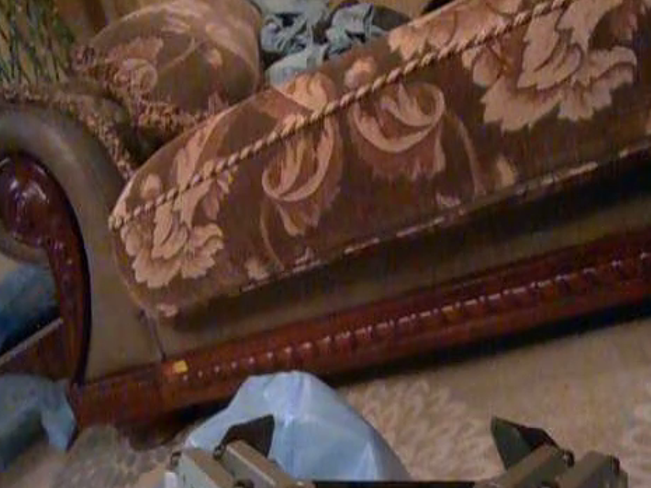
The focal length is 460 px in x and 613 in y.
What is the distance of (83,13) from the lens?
94.81 inches

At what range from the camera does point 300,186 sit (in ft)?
2.27

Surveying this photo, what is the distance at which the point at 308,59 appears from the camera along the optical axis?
118.9 cm

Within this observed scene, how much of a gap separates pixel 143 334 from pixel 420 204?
2.022ft

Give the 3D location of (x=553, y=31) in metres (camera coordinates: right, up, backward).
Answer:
(0.287, 0.200, -0.563)

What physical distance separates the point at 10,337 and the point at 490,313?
1.40 metres

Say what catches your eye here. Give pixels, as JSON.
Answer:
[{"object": "bag", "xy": [289, 428]}]

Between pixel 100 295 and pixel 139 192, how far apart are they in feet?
0.79

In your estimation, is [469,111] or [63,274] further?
[63,274]

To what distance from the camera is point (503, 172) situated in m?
0.60

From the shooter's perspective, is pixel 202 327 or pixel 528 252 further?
pixel 202 327

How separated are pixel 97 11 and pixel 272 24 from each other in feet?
4.80

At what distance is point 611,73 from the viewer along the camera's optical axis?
547 millimetres

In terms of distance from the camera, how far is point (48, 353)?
4.804 ft

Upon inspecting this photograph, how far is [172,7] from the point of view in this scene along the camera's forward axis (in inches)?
40.15

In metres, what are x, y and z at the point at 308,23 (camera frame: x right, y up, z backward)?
(-0.046, 0.475, -1.344)

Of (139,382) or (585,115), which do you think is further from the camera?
(139,382)

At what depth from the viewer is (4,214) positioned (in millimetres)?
925
